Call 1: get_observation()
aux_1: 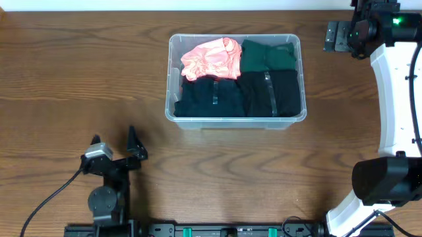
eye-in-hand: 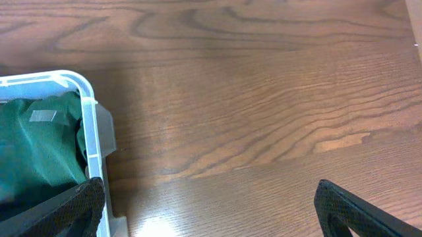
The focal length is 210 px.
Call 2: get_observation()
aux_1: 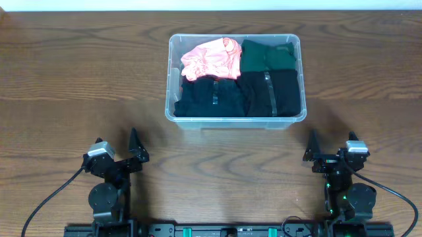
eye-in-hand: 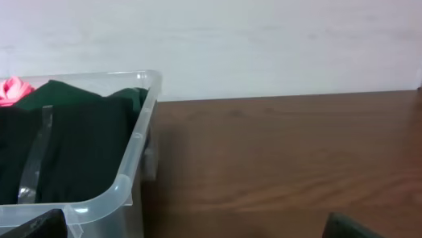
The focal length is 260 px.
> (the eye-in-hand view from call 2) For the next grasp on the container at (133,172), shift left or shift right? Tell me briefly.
The side of the gripper that the container at (133,172) is on is the left.
